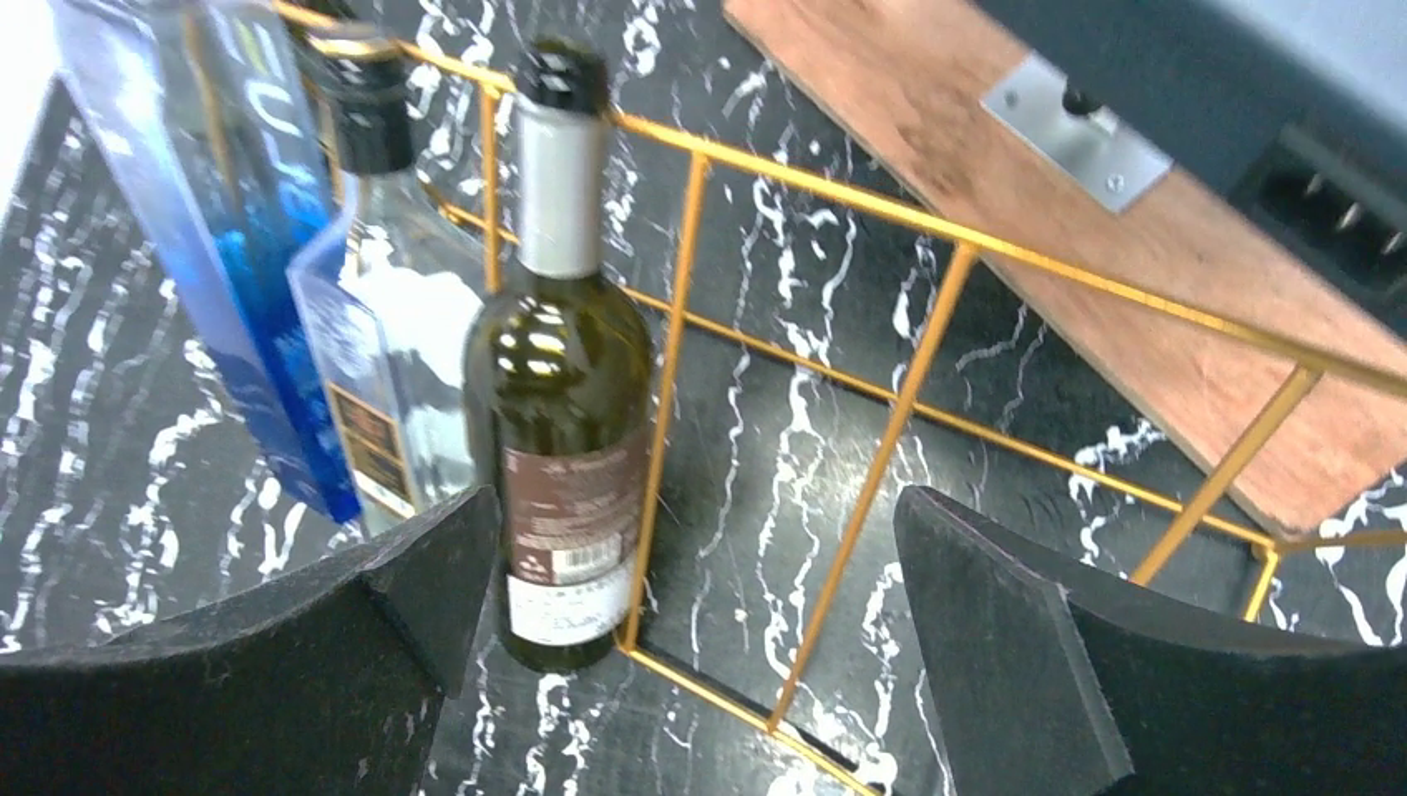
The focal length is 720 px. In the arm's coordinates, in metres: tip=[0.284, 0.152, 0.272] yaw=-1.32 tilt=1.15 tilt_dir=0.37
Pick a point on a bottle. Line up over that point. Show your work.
Bottle: pixel (559, 357)
Going straight down, the gripper lands at: (813, 556)
Offset right in the picture: about -0.063 m
Offset up in the picture: about 0.060 m
Picture right, in the arm's axes = (cos(yaw), sin(yaw)) = (cos(-1.32), sin(-1.32)) = (0.248, -0.969)
Picture up, in the arm's axes = (-sin(yaw), cos(yaw)) = (0.969, 0.248)
Move = offset right * picture right + offset up * picture up = -0.063 * (0.248, -0.969) + 0.060 * (0.969, 0.248) = (0.043, 0.076) m
New position = tip + move = (0.284, 0.152) + (0.043, 0.076) = (0.327, 0.228) m
Distance to move = sqrt(0.043^2 + 0.076^2) = 0.087 m
Lined up to begin with (within 0.02 m)? 0.087 >= 0.02, so no
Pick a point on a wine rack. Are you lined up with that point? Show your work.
Wine rack: pixel (1321, 364)
Going straight down, the gripper lands at: (813, 556)
Offset right in the picture: about 0.146 m
Offset up in the picture: about 0.029 m
Picture right, in the arm's axes = (cos(yaw), sin(yaw)) = (cos(-1.32), sin(-1.32)) = (0.248, -0.969)
Picture up, in the arm's axes = (-sin(yaw), cos(yaw)) = (0.969, 0.248)
Move = offset right * picture right + offset up * picture up = 0.146 * (0.248, -0.969) + 0.029 * (0.969, 0.248) = (0.064, -0.134) m
New position = tip + move = (0.284, 0.152) + (0.064, -0.134) = (0.348, 0.018) m
Distance to move = sqrt(0.064^2 + (-0.134)^2) = 0.148 m
Lined up (within 0.02 m)? 0.148 >= 0.02, so no
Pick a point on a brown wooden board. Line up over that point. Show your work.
Brown wooden board: pixel (896, 62)
Going straight down, the gripper lands at: (813, 556)
Offset right in the picture: about 0.067 m
Offset up in the picture: about 0.284 m
Picture right, in the arm's axes = (cos(yaw), sin(yaw)) = (cos(-1.32), sin(-1.32)) = (0.248, -0.969)
Picture up, in the arm's axes = (-sin(yaw), cos(yaw)) = (0.969, 0.248)
Move = offset right * picture right + offset up * picture up = 0.067 * (0.248, -0.969) + 0.284 * (0.969, 0.248) = (0.292, 0.006) m
New position = tip + move = (0.284, 0.152) + (0.292, 0.006) = (0.576, 0.158) m
Distance to move = sqrt(0.292^2 + 0.006^2) = 0.292 m
Lined up to begin with (within 0.02 m)? 0.292 >= 0.02, so no
